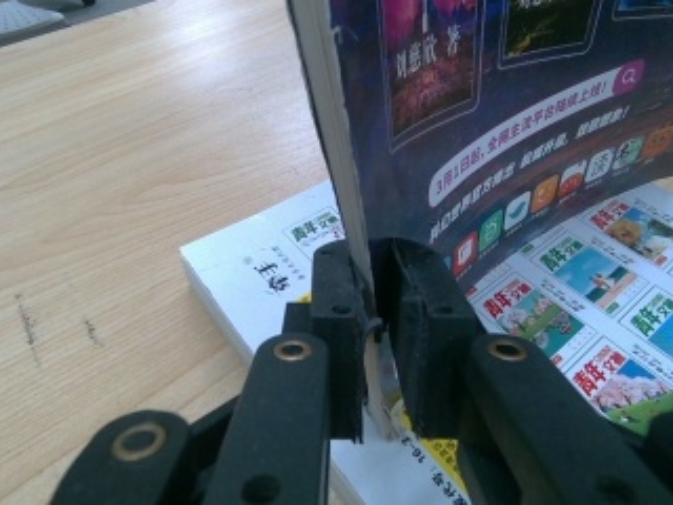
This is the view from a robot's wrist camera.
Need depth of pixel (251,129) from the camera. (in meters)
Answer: It's roughly 0.267 meters from the lens.
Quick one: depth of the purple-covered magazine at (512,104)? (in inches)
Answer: Maybe 4.3 inches.
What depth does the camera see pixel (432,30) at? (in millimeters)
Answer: It's about 80 millimeters away.
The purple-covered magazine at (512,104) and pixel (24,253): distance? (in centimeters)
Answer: Straight line: 21.3 centimeters.
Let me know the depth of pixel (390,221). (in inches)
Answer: About 3.7 inches from the camera.
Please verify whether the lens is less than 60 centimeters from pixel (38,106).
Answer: Yes.
